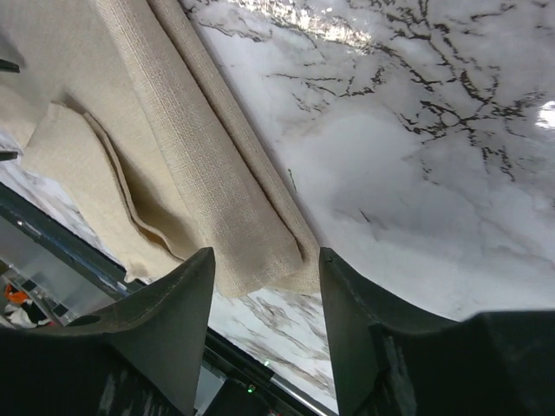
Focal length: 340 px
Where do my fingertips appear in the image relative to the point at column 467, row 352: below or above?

above

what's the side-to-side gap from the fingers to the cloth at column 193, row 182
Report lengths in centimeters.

3.3 cm to the left

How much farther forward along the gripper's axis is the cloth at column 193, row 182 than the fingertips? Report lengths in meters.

approx. 0.028 m

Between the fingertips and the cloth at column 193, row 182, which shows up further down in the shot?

the fingertips

